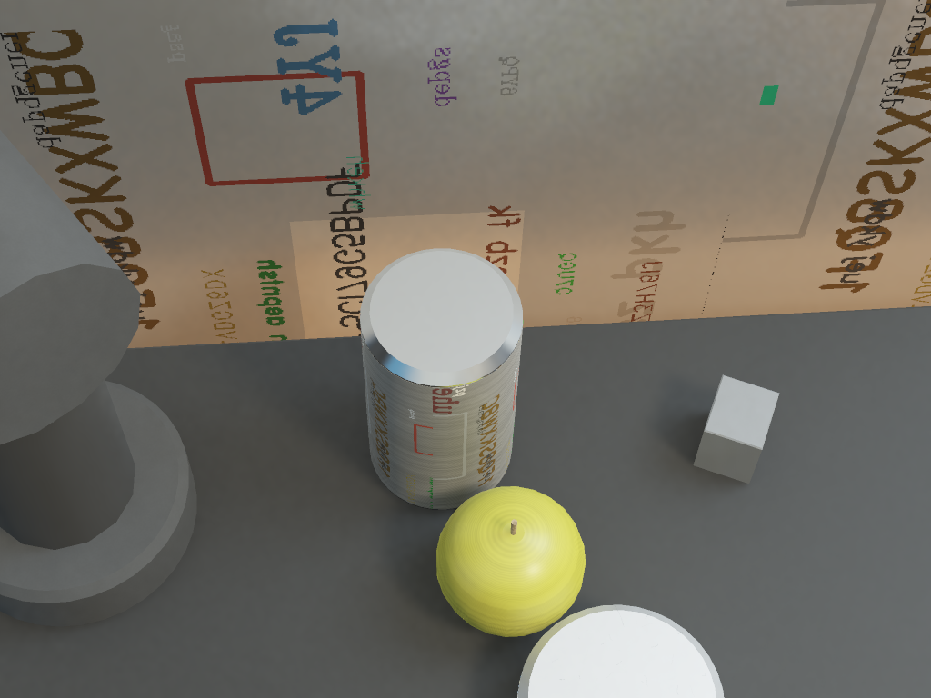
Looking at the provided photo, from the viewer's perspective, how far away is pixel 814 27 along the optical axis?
0.672 metres

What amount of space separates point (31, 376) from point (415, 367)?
154mm

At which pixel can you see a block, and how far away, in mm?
(735, 429), 713 mm

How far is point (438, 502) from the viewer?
71.7 cm

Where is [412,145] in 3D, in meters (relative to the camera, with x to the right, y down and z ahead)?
(-0.024, -0.092, 0.721)

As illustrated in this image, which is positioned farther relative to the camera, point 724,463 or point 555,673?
point 724,463

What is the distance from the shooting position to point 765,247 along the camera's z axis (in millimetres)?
813

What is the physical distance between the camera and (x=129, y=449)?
2.251ft

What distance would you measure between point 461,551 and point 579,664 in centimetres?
6.7

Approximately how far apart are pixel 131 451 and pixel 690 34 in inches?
11.90

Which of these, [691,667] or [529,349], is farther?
[529,349]

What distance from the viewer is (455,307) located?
0.641 meters

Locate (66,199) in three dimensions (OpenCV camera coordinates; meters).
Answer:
(-0.185, -0.069, 0.737)

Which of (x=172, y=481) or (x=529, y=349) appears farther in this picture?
(x=529, y=349)

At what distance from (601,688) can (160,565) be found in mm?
198

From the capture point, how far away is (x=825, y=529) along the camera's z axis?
0.727m

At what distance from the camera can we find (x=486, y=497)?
675 mm

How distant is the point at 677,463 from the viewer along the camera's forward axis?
74.3cm
